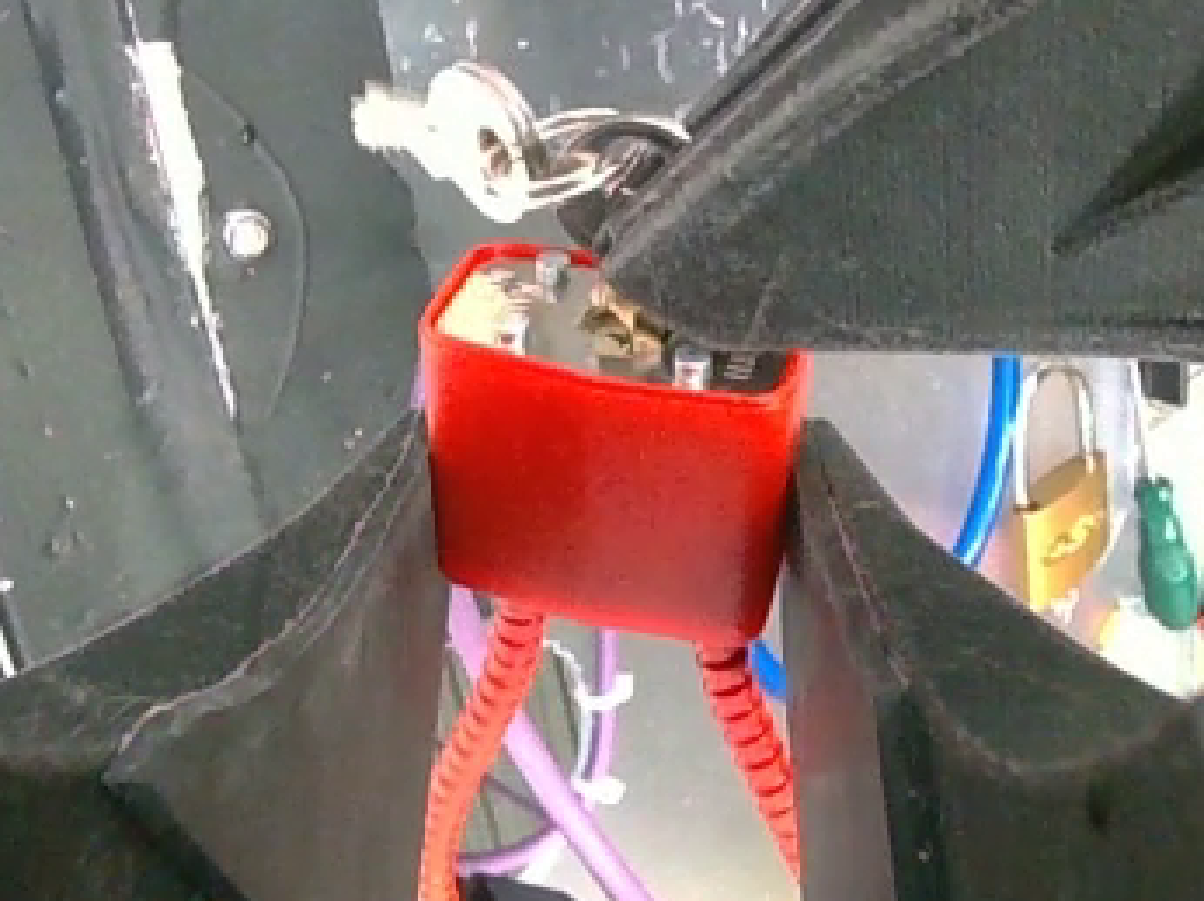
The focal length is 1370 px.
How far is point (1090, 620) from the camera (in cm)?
67.2
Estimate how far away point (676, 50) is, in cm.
41.8
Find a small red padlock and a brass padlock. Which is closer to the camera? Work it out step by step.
Small red padlock: at (610, 457), depth ≈ 11.6 cm
Brass padlock: at (1066, 509), depth ≈ 61.6 cm
Depths: 11.6 < 61.6
Closer to the camera: small red padlock
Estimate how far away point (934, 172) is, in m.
0.10
